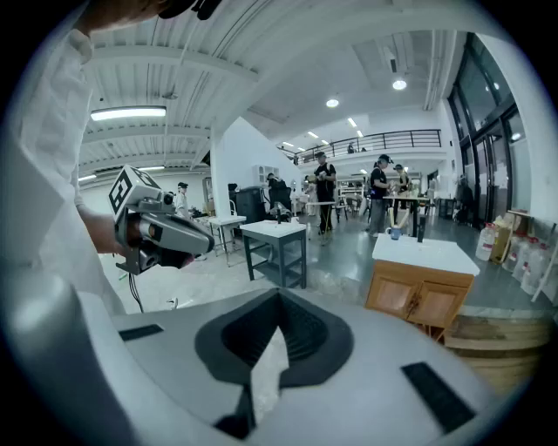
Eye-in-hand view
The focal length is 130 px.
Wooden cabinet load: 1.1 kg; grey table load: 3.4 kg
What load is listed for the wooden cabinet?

The load listed for the wooden cabinet is 1.1 kg.

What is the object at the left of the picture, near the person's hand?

It is a grey hand-held device with a black-and-white square marker on it.

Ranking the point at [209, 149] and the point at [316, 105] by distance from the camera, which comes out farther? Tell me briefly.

The point at [316, 105].

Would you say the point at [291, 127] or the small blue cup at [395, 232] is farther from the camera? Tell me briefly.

The point at [291, 127], I'd say.

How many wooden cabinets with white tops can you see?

You can see one wooden cabinet with a white top.

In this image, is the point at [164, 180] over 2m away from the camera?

Yes

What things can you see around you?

You can see people, tables, a wooden cabinet, a hand-held device with a black-and-white marker, plastic jugs, ceiling lights, a railed balcony and large windows.

